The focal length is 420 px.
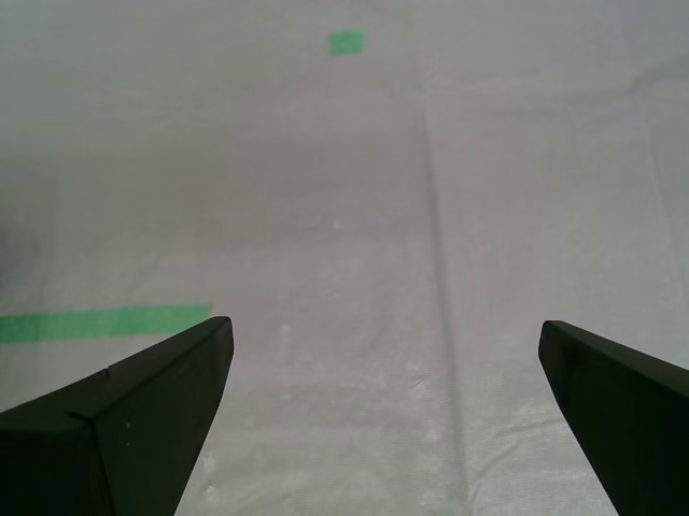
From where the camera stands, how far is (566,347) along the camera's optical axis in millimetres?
95

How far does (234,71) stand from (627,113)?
0.31m

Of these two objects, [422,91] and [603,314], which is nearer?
[603,314]

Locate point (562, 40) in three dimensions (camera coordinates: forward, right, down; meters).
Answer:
(0.333, 0.170, -0.179)

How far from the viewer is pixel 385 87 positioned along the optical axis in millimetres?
322

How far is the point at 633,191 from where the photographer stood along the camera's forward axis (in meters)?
0.30

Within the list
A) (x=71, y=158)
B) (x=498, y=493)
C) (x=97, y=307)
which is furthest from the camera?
(x=71, y=158)

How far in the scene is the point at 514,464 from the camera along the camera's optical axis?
0.27m

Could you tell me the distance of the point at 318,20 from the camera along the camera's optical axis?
13.23 inches

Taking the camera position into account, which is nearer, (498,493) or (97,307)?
(498,493)

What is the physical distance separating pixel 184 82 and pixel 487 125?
23.7cm

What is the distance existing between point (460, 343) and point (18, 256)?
31.6cm

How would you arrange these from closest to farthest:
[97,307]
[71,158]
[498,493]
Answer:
[498,493], [97,307], [71,158]

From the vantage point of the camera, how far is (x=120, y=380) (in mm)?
69

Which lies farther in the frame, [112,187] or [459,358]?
[112,187]

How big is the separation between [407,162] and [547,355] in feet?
0.74

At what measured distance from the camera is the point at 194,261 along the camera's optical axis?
11.49 inches

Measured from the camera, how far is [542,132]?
31.5 cm

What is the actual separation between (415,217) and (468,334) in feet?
0.29

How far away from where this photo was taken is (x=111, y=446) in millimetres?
61

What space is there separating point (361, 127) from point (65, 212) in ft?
0.74

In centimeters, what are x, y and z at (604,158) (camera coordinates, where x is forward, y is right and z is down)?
(31.1, 19.0, -7.7)

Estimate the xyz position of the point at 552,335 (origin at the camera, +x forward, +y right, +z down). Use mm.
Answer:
(101, 49, 18)
